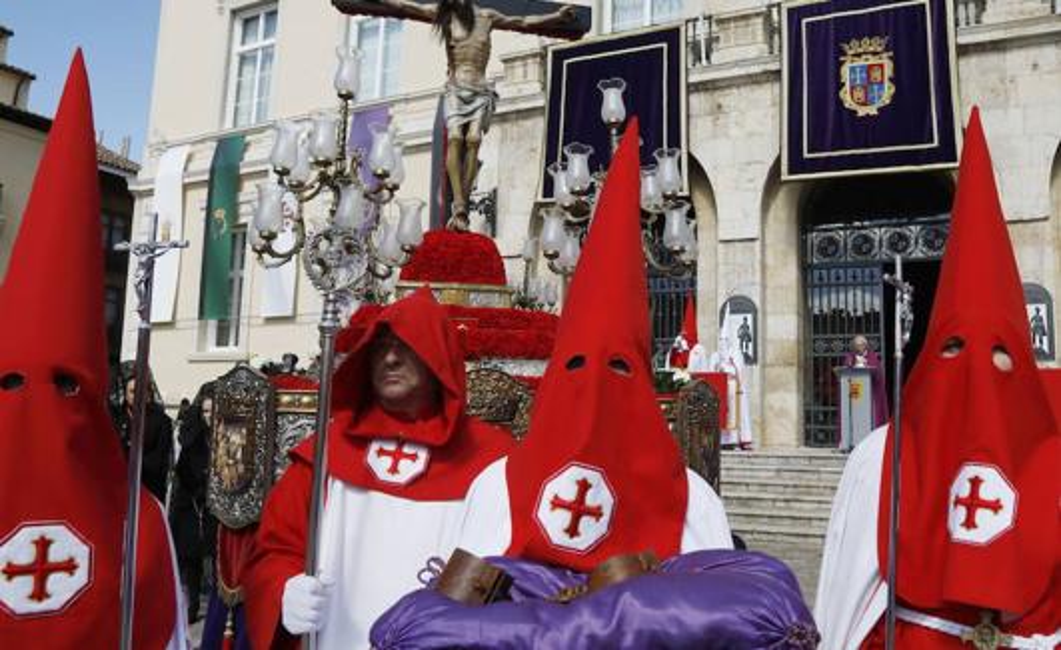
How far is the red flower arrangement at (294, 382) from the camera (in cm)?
433.8
